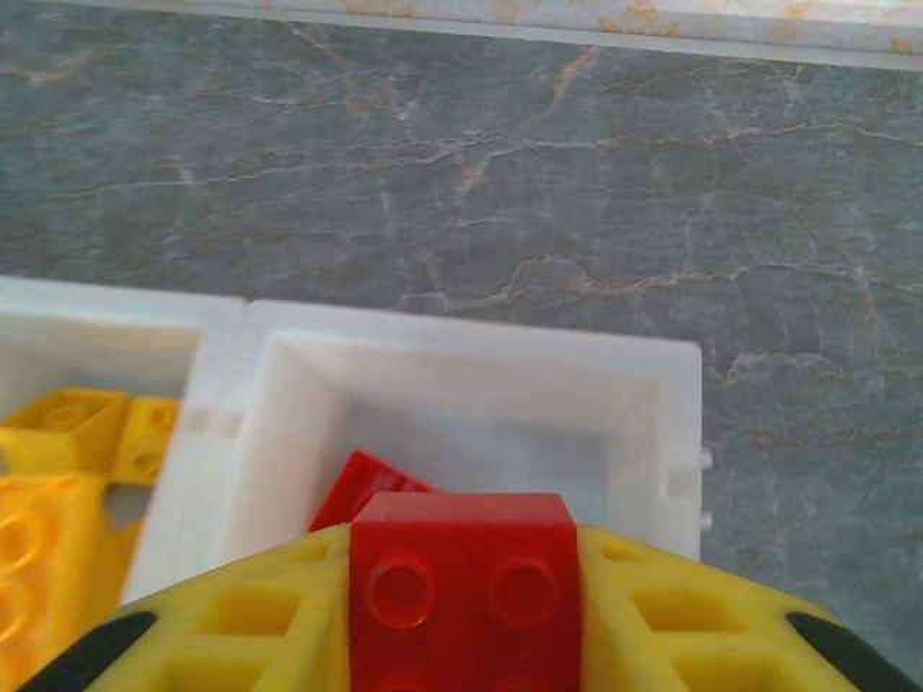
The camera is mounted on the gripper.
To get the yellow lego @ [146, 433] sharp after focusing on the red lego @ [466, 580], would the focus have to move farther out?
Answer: yes
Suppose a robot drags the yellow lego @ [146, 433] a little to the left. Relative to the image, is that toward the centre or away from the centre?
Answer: away from the centre
